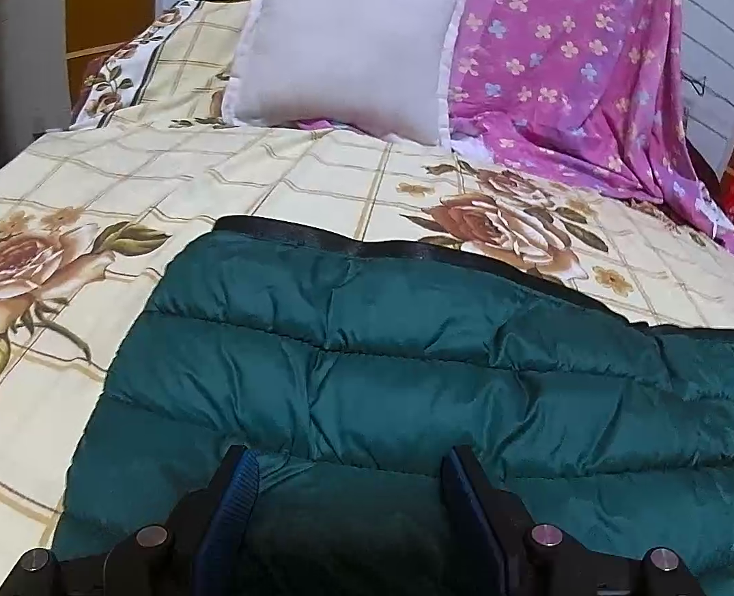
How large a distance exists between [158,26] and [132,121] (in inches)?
12.42

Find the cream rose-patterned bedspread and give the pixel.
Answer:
[9, 324]

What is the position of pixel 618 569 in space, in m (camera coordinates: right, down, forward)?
(0.052, 0.052, 0.060)

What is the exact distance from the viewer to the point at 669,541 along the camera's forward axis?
8.6 cm

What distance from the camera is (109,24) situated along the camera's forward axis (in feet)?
2.76

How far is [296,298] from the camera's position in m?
0.15

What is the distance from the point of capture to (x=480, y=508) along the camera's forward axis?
0.08 m

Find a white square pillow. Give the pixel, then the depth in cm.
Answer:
[345,39], 62.1 cm

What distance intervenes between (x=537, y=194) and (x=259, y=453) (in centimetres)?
56.6

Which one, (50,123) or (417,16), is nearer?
(417,16)

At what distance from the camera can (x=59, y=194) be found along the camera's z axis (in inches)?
15.47

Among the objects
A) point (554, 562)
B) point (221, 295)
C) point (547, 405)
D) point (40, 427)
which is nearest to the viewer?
point (554, 562)

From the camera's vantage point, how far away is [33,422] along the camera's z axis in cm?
18.2

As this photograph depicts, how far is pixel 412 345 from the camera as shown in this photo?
0.454 ft

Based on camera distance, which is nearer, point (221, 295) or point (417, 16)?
point (221, 295)

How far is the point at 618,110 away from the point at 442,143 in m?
0.49

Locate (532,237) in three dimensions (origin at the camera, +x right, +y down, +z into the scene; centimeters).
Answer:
(18.8, -7.2, 44.9)

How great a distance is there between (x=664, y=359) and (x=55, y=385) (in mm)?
349

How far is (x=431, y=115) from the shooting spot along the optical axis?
2.368 feet
